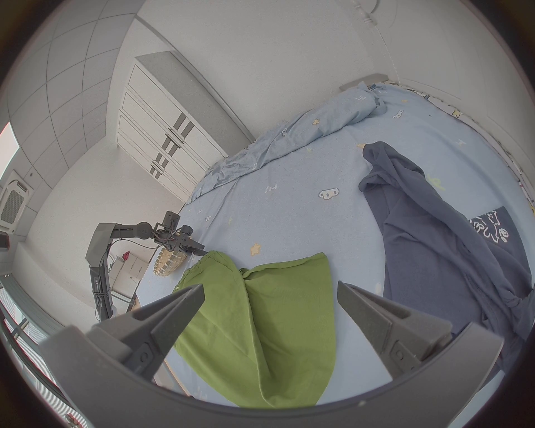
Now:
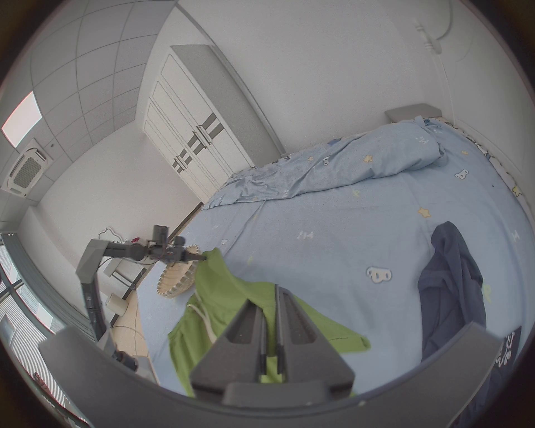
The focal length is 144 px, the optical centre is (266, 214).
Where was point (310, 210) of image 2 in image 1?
[274, 171]
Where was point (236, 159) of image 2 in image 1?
[210, 153]
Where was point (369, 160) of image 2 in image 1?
[316, 122]
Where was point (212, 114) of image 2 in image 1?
[182, 114]
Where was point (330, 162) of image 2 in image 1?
[287, 132]
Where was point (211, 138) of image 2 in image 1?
[184, 137]
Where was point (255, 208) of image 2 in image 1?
[231, 185]
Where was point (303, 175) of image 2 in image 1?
[266, 148]
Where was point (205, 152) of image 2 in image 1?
[180, 151]
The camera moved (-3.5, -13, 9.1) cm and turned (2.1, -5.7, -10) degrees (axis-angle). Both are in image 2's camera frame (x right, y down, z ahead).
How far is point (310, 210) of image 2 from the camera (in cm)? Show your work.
Match in image 1: (274, 171)
Lens distortion: small
Without the rotation = (274, 171) rotated by (-2.1, 5.7, 10) degrees = (295, 179)
Parallax in y = 179 - 210 = -31 px
Pixels from centre = 179 - 214 = -35 px
Depth = (focal length * move down - pixels from centre * move ahead) / parallax = (144 * (-13) - (-35) * 9.1) / (-31) = (-1872 - (-318.5)) / (-31) = -1553.5 / (-31) = 50.1 cm
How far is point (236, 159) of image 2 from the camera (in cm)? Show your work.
Match in image 1: (210, 153)
Lens distortion: too large to triangulate
Depth: about 139.7 cm
